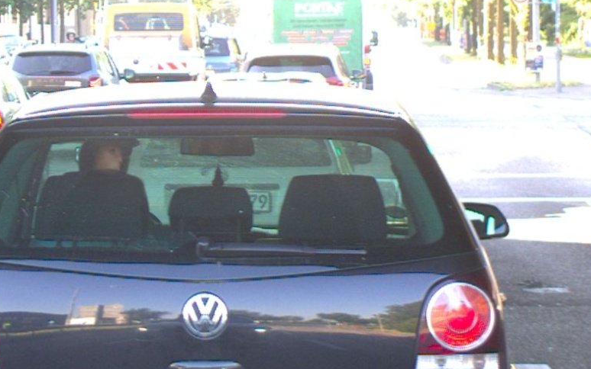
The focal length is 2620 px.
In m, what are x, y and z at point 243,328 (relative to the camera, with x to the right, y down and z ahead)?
(-0.12, 0.33, 6.11)

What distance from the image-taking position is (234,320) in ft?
19.9

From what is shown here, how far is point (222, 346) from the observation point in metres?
6.13

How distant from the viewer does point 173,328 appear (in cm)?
608

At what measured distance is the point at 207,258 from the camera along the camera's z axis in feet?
20.1

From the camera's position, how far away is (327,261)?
6.22m

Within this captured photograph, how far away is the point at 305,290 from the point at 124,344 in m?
0.44

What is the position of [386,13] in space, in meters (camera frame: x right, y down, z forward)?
(1.79, -3.34, 51.43)

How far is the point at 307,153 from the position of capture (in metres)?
6.32

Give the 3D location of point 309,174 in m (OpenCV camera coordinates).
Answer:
(0.03, -0.03, 6.28)

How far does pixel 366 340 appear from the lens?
6.17 m

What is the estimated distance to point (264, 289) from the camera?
6090mm

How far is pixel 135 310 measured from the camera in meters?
6.07
